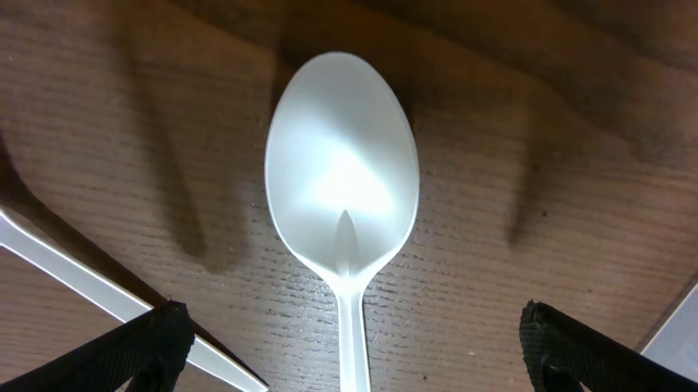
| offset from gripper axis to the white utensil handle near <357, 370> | right 0.1 inches and down 1.7 inches |
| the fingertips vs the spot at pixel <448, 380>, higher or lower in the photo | higher |
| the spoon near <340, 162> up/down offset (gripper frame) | up 1.7 inches |
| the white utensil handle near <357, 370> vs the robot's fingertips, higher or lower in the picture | lower |
